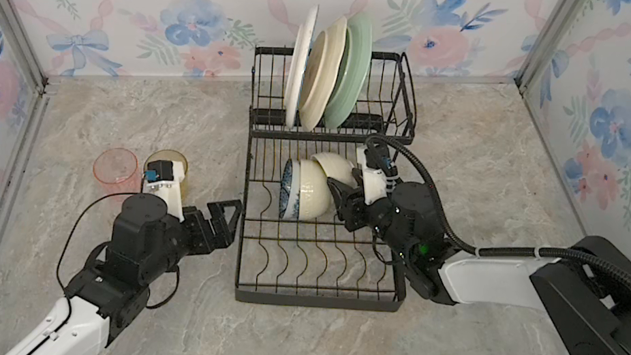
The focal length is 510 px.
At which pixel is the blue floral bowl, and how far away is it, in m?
(289, 198), 0.906 m
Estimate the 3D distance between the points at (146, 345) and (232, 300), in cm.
15.7
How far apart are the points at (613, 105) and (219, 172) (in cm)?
78.0
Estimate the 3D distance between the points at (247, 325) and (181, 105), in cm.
52.9
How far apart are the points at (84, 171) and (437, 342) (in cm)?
74.3
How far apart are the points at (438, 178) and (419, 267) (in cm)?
38.6
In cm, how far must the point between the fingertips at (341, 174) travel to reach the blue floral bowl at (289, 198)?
10.3
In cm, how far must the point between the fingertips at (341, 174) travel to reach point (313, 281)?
19.5
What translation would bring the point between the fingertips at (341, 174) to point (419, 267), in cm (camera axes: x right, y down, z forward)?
7.5, 11.3, -20.0
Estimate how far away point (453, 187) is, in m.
1.052
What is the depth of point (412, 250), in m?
0.722
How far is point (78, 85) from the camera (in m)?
1.223
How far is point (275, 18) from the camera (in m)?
1.135
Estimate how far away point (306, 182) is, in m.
0.903
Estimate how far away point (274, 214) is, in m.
0.988
